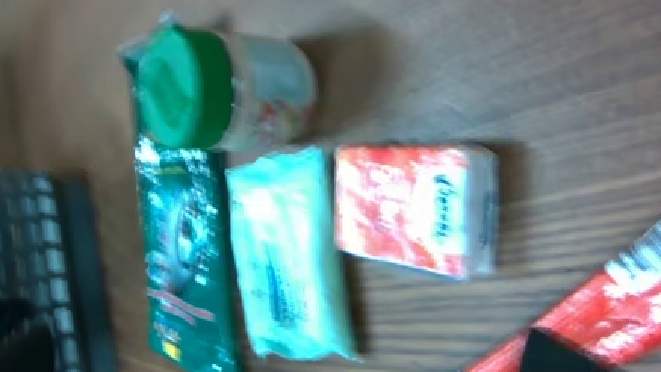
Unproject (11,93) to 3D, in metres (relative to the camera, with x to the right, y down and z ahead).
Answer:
(-0.619, -0.180, 0.891)

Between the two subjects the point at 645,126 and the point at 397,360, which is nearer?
the point at 645,126

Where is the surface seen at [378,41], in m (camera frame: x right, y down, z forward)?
(0.025, -0.075, 0.255)

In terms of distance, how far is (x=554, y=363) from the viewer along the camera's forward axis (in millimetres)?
85

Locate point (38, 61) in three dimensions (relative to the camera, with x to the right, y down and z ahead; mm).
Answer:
(-463, -198, 730)

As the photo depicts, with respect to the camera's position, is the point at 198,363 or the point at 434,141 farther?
the point at 198,363

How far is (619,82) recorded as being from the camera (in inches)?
7.19

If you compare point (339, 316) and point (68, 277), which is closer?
point (339, 316)

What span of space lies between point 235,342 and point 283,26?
0.24 meters

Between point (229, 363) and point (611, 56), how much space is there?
1.046 ft

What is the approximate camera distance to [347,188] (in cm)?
25.0

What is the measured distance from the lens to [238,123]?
255 mm

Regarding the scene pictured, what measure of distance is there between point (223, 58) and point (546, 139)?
0.15m

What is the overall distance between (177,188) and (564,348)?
0.35 metres

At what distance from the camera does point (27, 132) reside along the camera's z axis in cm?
81.7

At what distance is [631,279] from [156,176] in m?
0.35

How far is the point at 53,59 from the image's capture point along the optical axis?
670mm

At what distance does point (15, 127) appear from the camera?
2.900ft

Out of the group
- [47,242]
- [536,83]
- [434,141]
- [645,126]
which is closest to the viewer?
[645,126]

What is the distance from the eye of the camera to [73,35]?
0.60 meters

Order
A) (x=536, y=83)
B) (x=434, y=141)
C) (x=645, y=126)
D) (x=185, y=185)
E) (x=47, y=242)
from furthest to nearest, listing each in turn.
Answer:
(x=47, y=242), (x=185, y=185), (x=434, y=141), (x=536, y=83), (x=645, y=126)

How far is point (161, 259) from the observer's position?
43.3 centimetres

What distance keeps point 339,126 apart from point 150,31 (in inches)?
10.33
